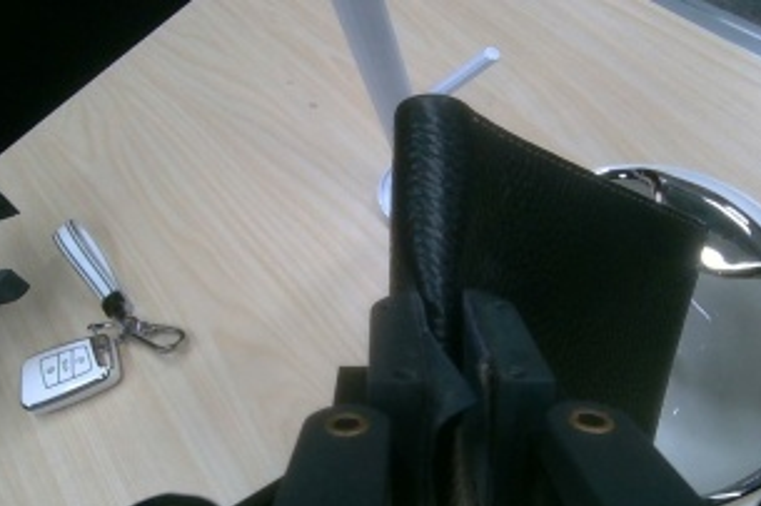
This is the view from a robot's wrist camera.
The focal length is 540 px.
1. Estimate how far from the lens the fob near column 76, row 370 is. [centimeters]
Approx. 34.3cm.
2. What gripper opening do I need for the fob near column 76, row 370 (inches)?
Approx. 1.5in.
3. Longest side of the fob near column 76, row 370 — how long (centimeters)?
Approx. 6.9cm.
